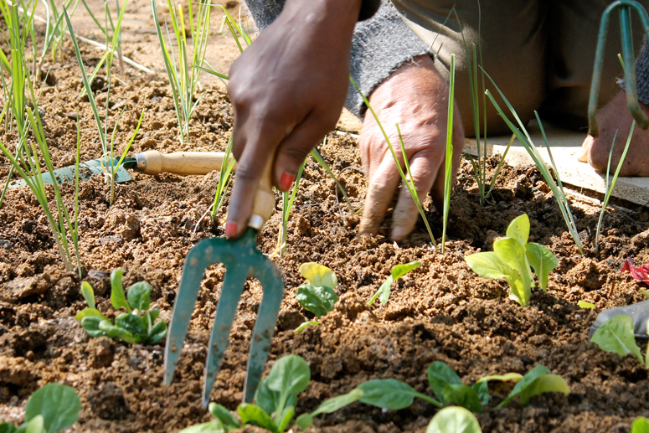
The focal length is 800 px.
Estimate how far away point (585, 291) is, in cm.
75.4
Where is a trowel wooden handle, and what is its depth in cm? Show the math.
Position in the image: (179, 162)
Edges: (136, 162), (222, 162)
Size in pixels = 222 - 136 = 86 px
Real size ≈ 10.4 cm
Depth = focal length × real size / size in pixels = 800 × 10.4 / 86 = 96.7 cm
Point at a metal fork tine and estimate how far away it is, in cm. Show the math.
Position in the image: (262, 323)
Edges: (250, 402), (271, 261)
Size in pixels = √((271 - 250)² + (402 - 261)²) = 143 px
Real size ≈ 9.8 cm
Depth = focal length × real size / size in pixels = 800 × 9.8 / 143 = 54.8 cm
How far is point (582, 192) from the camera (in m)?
1.010
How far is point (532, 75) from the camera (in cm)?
123.0
